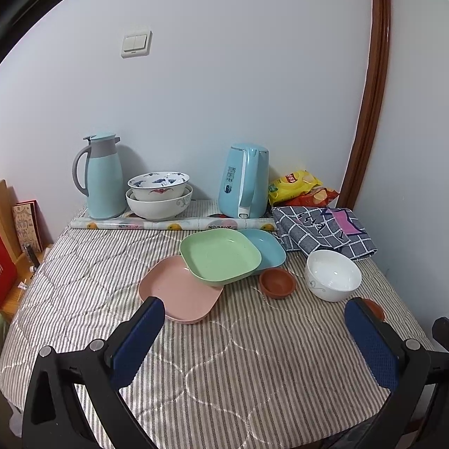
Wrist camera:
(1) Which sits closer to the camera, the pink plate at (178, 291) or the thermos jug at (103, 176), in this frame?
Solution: The pink plate.
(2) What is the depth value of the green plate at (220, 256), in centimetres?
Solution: Roughly 42.7 cm.
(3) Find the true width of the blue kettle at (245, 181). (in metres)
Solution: Roughly 0.132 m.
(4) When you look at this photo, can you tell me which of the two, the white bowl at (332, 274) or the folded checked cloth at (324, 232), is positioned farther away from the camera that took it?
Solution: The folded checked cloth.
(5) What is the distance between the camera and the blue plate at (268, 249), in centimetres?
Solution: Roughly 50.9 cm.
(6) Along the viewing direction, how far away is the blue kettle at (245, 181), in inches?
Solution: Roughly 19.7 in.
